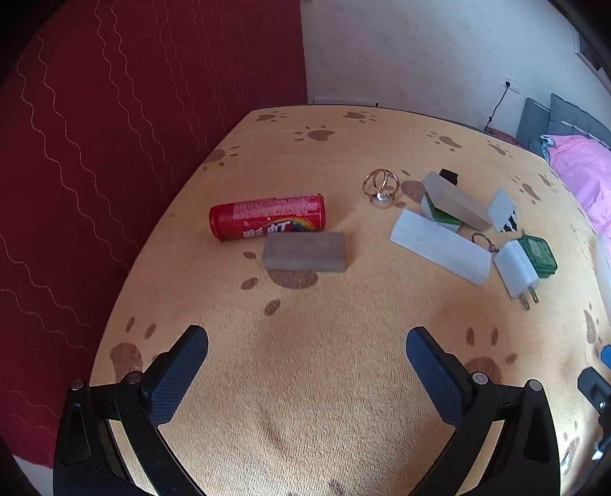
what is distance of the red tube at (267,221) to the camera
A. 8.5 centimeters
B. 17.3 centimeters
B
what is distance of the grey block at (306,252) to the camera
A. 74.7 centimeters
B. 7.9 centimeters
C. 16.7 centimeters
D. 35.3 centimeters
C
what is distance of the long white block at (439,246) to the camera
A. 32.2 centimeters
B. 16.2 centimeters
B
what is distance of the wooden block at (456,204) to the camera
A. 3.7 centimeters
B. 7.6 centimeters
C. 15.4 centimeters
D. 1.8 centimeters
C
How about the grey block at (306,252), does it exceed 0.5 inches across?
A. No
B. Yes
B
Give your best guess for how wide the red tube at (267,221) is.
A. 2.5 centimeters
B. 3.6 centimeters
A
